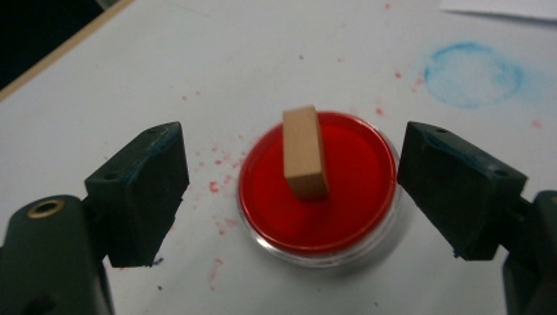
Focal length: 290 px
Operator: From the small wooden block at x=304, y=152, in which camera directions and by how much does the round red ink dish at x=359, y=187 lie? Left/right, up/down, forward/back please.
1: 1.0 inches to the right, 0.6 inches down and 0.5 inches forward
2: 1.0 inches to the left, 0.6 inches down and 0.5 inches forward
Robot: 1: 1.0 inches to the right, 0.6 inches down and 0.5 inches forward
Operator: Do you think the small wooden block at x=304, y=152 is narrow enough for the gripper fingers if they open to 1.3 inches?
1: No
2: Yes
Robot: 2: Yes
